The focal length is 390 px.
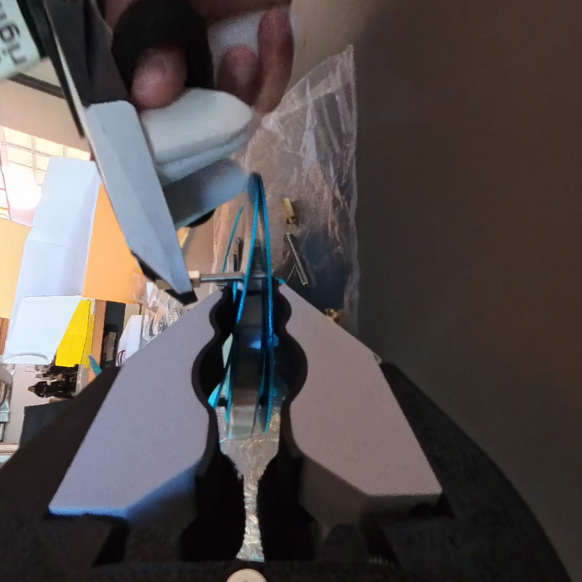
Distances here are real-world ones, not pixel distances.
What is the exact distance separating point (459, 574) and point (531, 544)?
14 millimetres

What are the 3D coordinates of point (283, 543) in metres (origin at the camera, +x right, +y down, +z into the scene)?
(-0.005, 0.115, 0.164)

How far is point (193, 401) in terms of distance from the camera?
80mm

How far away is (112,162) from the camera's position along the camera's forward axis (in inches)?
4.95

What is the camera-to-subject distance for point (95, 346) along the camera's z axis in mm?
1219

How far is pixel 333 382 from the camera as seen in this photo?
90 mm

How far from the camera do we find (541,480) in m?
0.10

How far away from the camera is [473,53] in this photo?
0.466 feet

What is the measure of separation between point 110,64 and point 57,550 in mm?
141

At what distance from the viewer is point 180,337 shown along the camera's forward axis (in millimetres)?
101

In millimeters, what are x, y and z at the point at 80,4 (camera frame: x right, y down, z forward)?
(-69, -91, 128)

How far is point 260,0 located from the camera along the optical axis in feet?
0.62

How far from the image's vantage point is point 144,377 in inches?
3.38

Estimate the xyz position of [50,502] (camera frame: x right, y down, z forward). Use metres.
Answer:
(-0.040, 0.036, 0.057)
